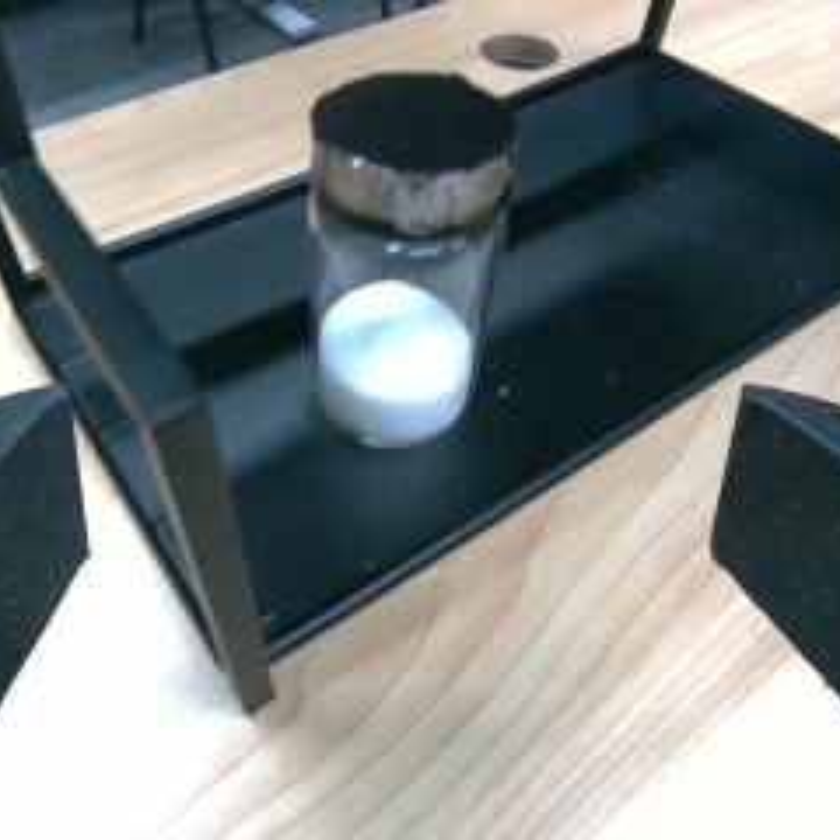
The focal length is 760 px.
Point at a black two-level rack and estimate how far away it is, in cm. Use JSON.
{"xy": [708, 218], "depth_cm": 34.7}
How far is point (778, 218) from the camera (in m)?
0.346
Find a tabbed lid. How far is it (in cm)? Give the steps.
Location: (414, 131)
Edge pixels: (316, 154), (512, 154)
Size in the image = 512 - 316 = 196 px
Actual size ~ 4.9 cm
Distance = focal length * actual size / size in the image = 760 * 4.9 / 196 = 19.0 cm
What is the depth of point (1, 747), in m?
0.215
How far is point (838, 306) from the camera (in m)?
0.329
